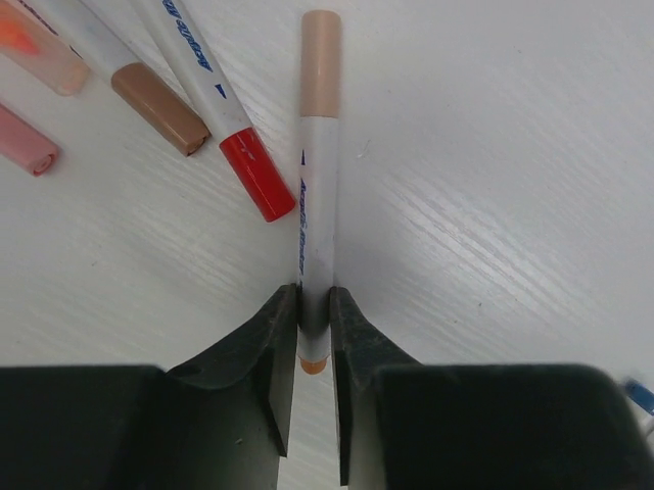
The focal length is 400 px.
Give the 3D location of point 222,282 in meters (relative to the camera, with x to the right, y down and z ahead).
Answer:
(-0.039, 0.012, 0.146)

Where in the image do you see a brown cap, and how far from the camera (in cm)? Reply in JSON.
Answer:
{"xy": [157, 107], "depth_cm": 12.4}

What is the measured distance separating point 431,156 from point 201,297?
0.096m

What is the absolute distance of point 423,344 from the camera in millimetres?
153

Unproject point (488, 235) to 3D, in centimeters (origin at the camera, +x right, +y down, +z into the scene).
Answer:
(5.6, -0.5, 14.1)

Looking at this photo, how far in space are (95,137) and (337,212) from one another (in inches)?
3.33

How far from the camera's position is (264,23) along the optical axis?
0.400 ft

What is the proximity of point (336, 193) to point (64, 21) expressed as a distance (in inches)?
3.80

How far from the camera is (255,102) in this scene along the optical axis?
12.8 cm

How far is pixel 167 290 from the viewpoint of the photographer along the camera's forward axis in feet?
0.482

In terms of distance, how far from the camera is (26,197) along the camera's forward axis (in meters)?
0.137

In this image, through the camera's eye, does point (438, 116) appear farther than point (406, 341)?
No

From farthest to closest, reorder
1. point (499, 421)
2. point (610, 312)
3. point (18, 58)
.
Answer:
1. point (610, 312)
2. point (18, 58)
3. point (499, 421)

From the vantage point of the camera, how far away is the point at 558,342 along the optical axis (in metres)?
0.153

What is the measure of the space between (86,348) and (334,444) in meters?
0.106

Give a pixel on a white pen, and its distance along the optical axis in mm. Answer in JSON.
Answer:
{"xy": [317, 205], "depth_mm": 131}

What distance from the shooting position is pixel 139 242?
0.465 feet

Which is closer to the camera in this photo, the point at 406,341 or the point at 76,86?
the point at 76,86

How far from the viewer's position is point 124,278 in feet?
0.477

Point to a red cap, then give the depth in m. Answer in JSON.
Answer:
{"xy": [254, 174], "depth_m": 0.128}
